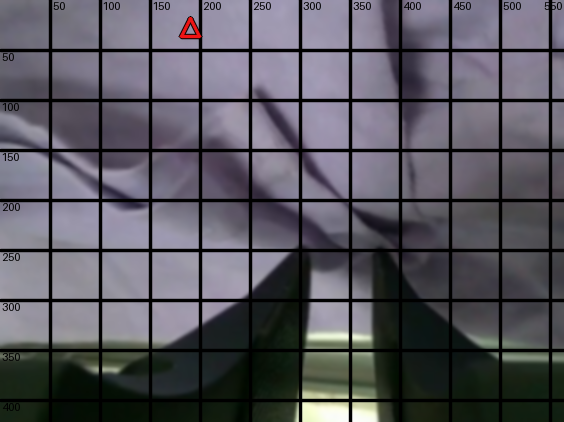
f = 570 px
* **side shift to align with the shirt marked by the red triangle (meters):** left: 0.035
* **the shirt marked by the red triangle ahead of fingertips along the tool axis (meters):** 0.033
